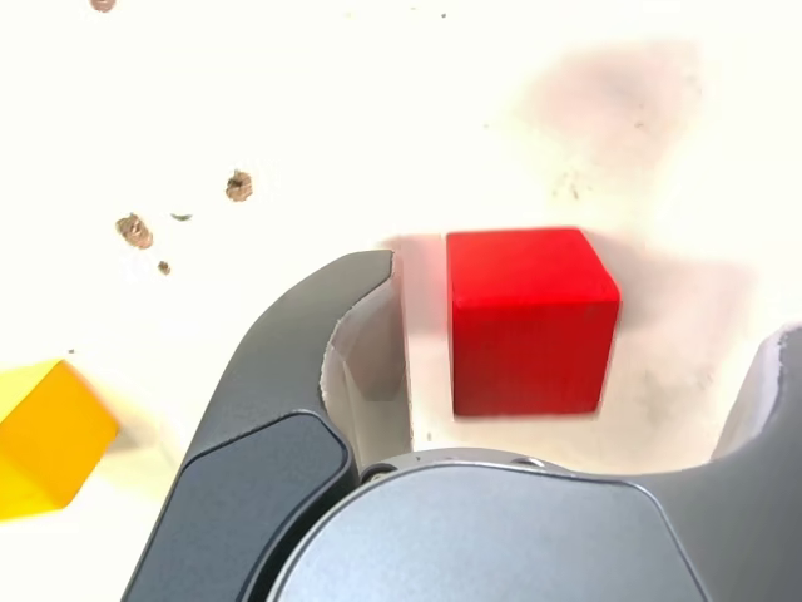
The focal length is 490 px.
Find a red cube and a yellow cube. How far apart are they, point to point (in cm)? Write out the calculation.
Red cube: pixel (533, 294), depth ≈ 11.4 cm
Yellow cube: pixel (57, 429), depth ≈ 17.8 cm
Gap across the image ≈ 16.4 cm
Depth gap = 17.8 - 11.4 = 6.4 cm
Straight-line distance = √(gap across the image² + depth gap²) = √(16.4² + 6.4²) = 17.6 cm
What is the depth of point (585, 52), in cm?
12.2
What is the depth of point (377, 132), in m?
0.14
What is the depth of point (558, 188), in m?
0.14
